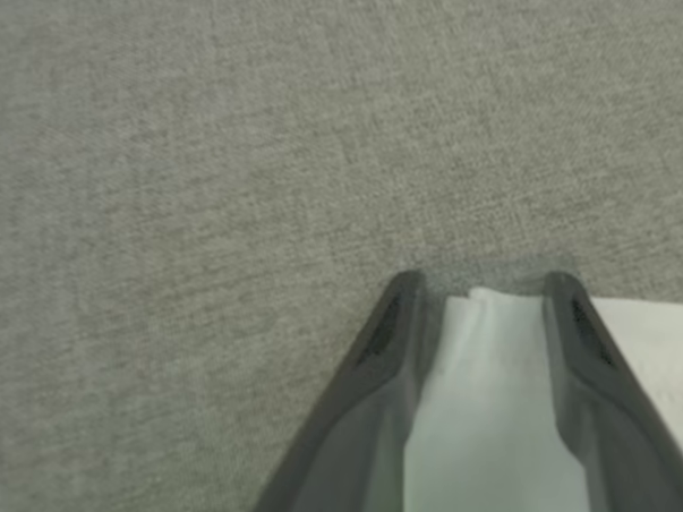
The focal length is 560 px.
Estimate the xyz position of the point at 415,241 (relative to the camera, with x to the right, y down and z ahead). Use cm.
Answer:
(1.3, -0.3, 9.9)

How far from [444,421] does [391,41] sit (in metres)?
0.076

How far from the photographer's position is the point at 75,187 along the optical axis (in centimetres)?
11.5

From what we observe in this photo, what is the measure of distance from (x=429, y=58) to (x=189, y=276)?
62 millimetres

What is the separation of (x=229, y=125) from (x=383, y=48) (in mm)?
34

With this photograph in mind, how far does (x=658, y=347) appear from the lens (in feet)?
0.294

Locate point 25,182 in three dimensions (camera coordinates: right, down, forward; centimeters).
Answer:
(-5.8, -1.4, 11.7)

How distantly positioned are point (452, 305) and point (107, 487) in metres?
0.064

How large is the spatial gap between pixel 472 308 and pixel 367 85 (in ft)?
0.161

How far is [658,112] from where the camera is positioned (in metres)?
0.097

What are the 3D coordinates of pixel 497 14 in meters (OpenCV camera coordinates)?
(0.033, -0.051, 0.112)

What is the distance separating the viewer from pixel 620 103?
9.9 centimetres

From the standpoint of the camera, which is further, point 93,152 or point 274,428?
point 93,152

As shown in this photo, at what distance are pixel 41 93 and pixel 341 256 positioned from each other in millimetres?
72

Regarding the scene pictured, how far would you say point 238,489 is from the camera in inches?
3.69

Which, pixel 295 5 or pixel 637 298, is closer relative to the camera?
pixel 637 298

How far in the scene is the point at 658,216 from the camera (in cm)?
9.2

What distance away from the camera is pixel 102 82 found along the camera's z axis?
0.402 feet

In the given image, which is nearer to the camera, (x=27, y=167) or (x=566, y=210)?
(x=566, y=210)

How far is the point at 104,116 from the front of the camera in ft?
0.391

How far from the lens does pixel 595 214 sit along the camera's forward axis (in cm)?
9.4
